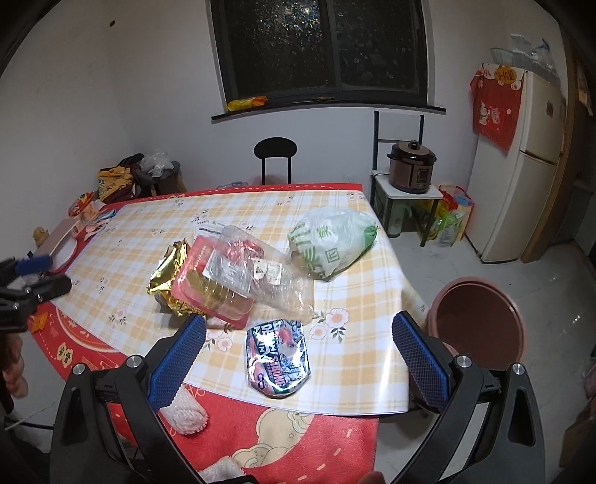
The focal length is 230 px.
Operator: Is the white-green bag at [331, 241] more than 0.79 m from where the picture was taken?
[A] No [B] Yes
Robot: A
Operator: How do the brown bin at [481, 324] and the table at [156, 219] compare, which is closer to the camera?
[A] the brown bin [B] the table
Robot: A
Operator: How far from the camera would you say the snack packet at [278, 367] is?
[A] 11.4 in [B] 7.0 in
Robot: A
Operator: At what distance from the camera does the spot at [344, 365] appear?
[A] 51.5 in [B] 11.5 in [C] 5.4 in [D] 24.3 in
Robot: B
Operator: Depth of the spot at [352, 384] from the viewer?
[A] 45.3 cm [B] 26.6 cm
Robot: B
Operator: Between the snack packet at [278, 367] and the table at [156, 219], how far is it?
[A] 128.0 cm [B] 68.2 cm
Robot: B
